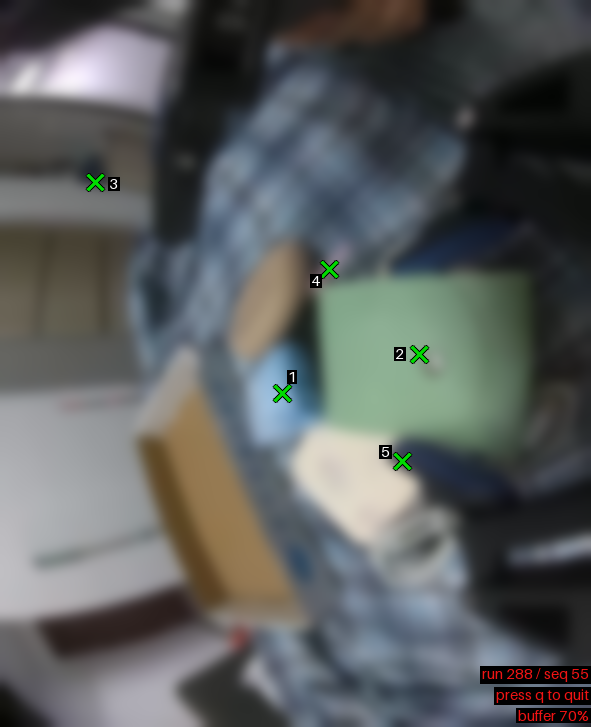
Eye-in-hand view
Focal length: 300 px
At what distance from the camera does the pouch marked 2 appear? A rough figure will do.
Somewhere near 4 inches.
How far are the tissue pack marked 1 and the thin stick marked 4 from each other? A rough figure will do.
Close to 3 inches.
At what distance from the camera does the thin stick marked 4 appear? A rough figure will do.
Estimated at 6 inches.
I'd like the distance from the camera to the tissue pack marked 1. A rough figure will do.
Somewhere near 6 inches.
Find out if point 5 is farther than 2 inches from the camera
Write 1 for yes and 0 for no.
1
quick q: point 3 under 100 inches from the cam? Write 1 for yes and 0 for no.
1
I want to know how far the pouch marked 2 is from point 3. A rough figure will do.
approx 75 inches
